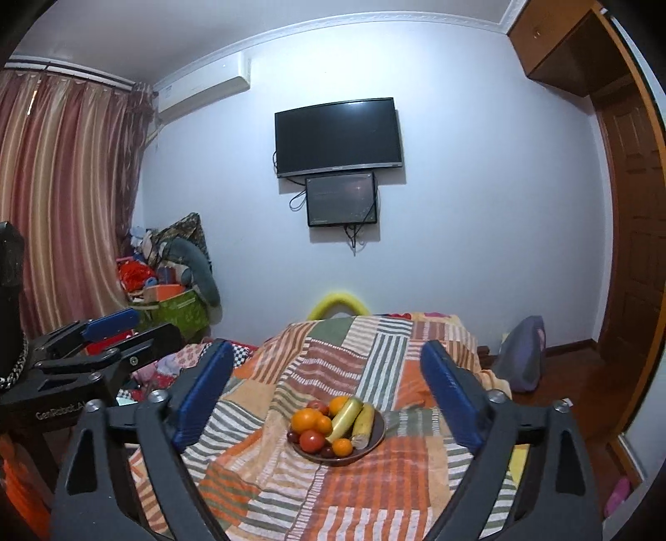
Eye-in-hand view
Is the spot at pixel 232,124 farther from the camera than the grey bag @ 523,353? Answer: yes
Is the brown plate @ 378,432 farther from the camera than the striped patchwork cloth @ 357,358? Answer: no
Is the red tomato @ 312,441 farther from the camera than the spot at pixel 294,265? Answer: no
